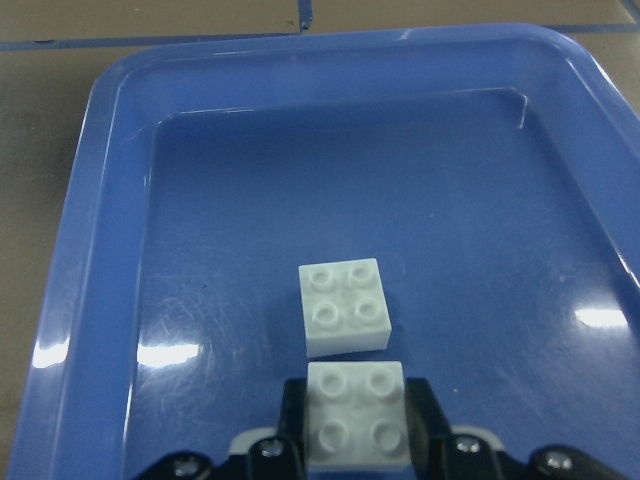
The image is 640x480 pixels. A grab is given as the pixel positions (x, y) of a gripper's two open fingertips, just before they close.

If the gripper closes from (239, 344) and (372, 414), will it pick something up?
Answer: No

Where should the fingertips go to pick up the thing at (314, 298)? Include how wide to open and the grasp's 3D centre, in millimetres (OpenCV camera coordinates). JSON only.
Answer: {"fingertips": [[274, 321], [406, 306]], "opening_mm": 55, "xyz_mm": [8, 30, 191]}

